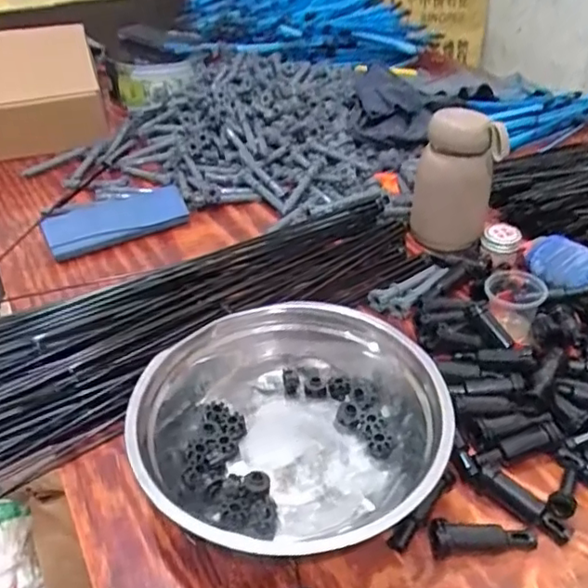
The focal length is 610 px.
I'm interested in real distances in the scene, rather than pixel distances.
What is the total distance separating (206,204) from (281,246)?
178 mm

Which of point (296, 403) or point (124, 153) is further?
point (124, 153)

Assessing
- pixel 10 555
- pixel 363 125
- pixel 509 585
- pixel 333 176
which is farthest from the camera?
pixel 10 555

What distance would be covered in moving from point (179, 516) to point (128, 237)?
0.42 m

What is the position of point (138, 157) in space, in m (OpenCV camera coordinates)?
(-0.219, -0.193, 0.852)

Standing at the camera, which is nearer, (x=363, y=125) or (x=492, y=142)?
(x=492, y=142)

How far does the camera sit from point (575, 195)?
0.71 meters

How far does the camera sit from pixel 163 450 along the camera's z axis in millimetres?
460

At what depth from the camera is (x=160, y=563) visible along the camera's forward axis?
0.40 meters

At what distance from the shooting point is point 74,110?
867mm

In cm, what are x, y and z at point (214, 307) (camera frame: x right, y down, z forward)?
(-7.4, 1.3, 56.1)

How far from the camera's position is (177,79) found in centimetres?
101.4

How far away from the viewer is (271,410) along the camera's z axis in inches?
19.74

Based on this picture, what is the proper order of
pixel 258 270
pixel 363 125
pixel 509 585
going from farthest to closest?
pixel 363 125 → pixel 258 270 → pixel 509 585

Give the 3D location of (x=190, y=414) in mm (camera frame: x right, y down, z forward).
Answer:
(-83, 97, 485)

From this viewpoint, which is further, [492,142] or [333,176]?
[333,176]

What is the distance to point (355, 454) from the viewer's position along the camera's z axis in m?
0.47

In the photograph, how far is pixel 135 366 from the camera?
1.681ft

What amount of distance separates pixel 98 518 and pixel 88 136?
2.249ft

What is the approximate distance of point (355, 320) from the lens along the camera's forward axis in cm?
50.2

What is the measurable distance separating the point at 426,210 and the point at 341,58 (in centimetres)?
53.4

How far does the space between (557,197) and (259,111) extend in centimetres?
42.0

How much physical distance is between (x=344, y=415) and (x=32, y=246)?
1.426 ft
